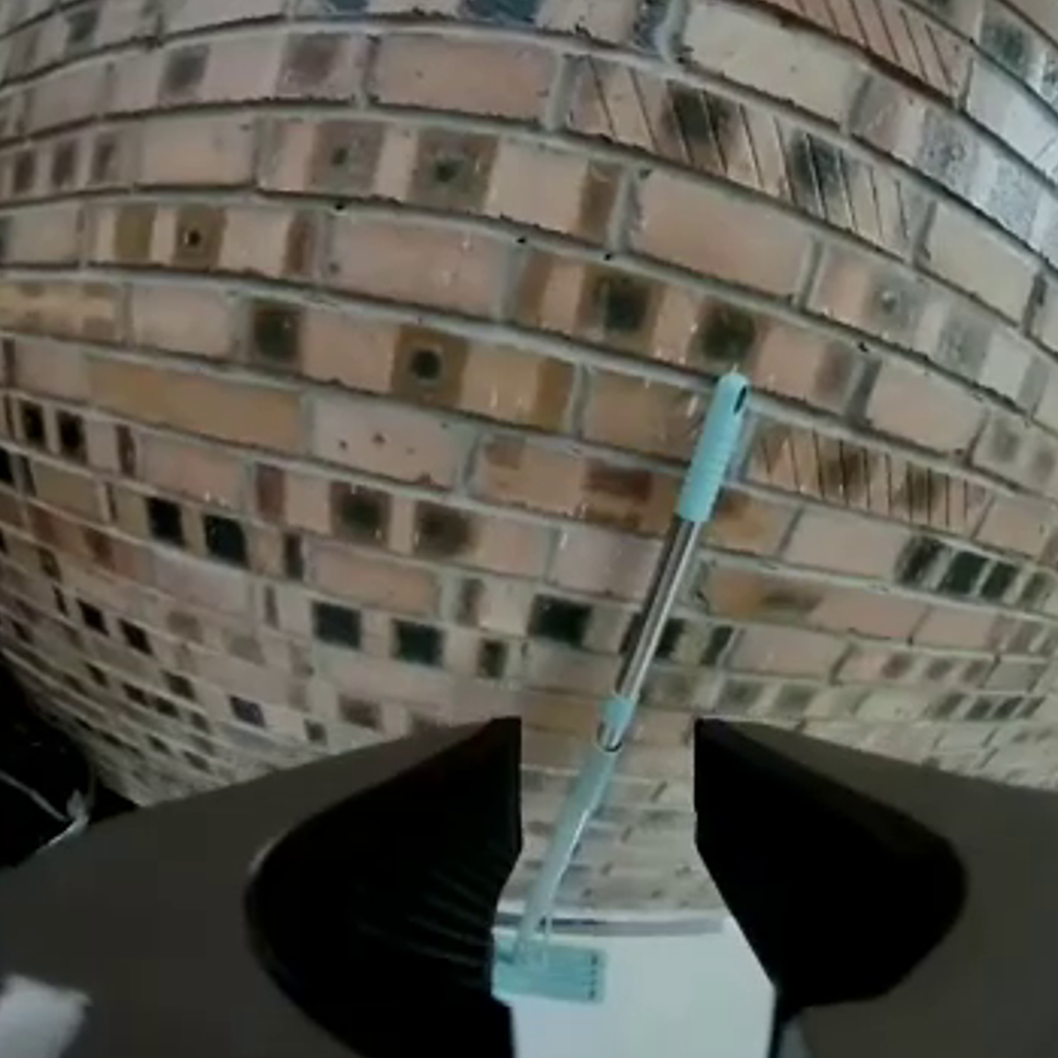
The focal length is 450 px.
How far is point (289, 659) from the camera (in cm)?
38.9
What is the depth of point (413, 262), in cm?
24.9
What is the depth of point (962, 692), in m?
0.455
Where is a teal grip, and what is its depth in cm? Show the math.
Pixel: (732, 395)
Edges: (691, 521), (739, 377)
Span in the image = √((739 - 691)² + (521 - 377)²) = 152 px
Physical span ≈ 9.8 cm
Distance = focal length · physical span / span in the image = 450 · 9.8 / 152 = 29.0 cm
